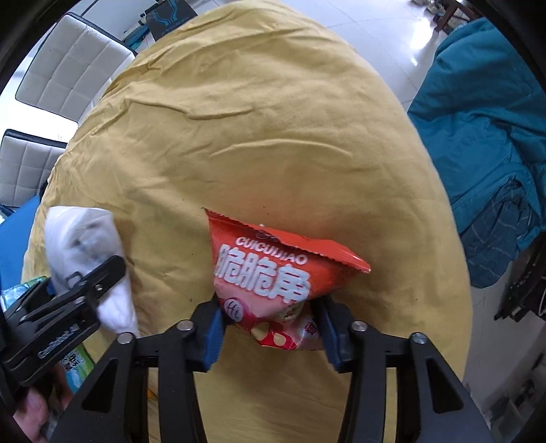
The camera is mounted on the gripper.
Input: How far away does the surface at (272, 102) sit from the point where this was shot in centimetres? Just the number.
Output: 10.6
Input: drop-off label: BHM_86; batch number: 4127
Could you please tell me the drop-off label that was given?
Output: BHM_86
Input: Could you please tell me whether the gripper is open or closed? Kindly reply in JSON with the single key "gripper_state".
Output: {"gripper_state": "closed"}
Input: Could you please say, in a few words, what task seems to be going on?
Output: Picking up or placing a packet
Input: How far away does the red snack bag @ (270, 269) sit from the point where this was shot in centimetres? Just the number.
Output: 8.8
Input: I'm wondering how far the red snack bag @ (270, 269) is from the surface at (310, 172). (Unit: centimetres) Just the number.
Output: 5.5
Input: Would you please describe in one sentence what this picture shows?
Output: A wrist-mounted camera looks down past black gripper fingers at a small, crumpled red packet with white lettering, above a wrinkled yellowish covering, with a white item, some chairs and blue fabric around the edges.
